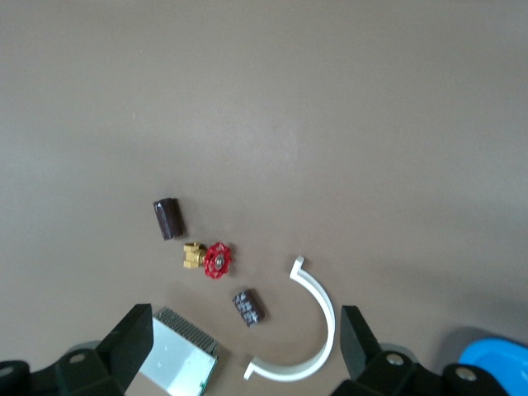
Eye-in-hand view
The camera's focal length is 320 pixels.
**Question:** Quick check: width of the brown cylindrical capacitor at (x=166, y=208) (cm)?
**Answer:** Maybe 3.7 centimetres.

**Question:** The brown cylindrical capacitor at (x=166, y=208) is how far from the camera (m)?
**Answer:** I'd estimate 0.483 metres.

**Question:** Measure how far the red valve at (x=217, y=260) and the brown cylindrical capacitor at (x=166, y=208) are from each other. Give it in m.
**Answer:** Around 0.115 metres.

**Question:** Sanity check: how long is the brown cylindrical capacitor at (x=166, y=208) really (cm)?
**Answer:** 6.0 centimetres, roughly.

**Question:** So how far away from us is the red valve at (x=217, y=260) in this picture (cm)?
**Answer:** It's about 44.6 centimetres away.

